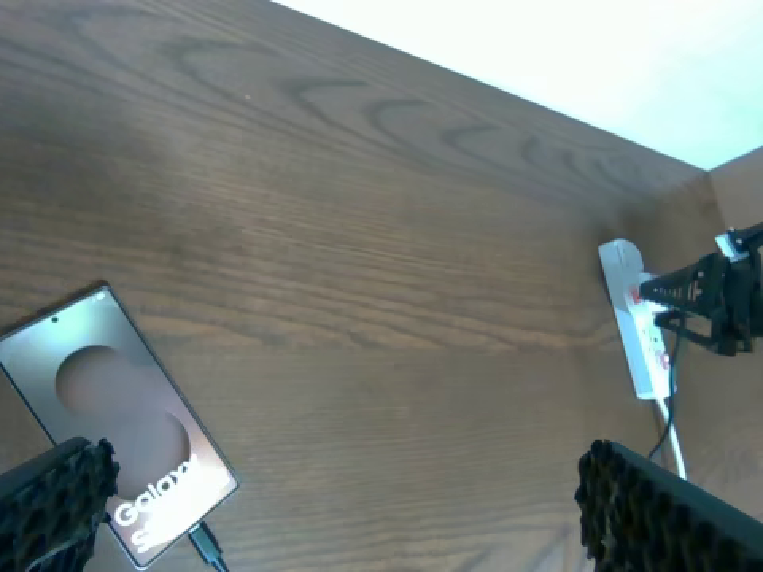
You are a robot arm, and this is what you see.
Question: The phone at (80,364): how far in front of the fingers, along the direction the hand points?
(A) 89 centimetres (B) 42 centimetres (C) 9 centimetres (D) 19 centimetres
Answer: (D)

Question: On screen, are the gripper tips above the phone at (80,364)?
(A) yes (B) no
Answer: (B)

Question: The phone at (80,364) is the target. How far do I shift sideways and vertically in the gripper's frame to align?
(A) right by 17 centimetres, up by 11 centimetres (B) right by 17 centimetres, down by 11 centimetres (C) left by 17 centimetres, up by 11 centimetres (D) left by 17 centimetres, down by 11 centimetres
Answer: (D)

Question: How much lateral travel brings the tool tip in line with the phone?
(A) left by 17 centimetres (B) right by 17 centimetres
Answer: (A)

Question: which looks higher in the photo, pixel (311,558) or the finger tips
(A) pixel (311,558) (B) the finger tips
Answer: (B)

